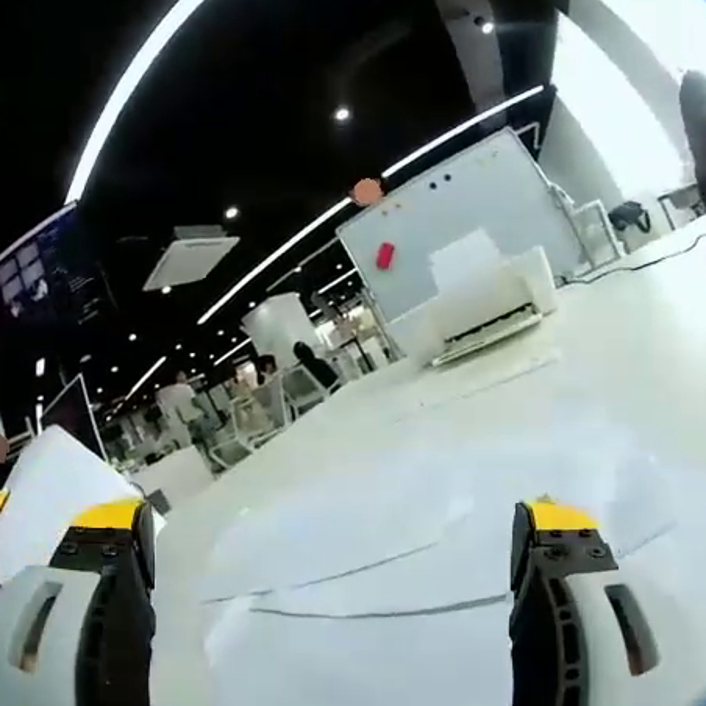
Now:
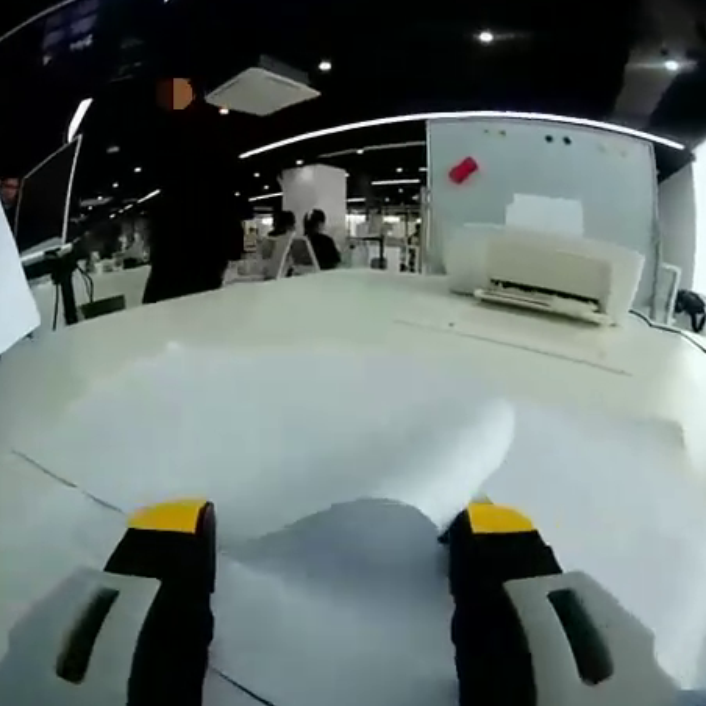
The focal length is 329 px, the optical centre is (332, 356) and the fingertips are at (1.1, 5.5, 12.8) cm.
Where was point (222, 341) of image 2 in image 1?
[280, 491]
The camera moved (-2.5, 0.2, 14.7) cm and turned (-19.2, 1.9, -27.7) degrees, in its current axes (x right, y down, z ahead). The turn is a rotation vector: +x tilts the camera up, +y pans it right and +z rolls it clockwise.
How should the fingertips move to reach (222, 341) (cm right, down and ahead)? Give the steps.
Same point in image 1: (280, 491)
Lens distortion: too large to triangulate
Depth ≈ 33.4 cm
Right of the camera ≈ -11.6 cm
Down from the camera ≈ -1.6 cm
Offset = (right, down, depth) − fingertips = (-11.6, -1.6, 33.4) − (1.1, 5.5, 12.8) = (-12.7, -7.1, 20.6) cm
If I closed now, would that point be between the fingertips? no
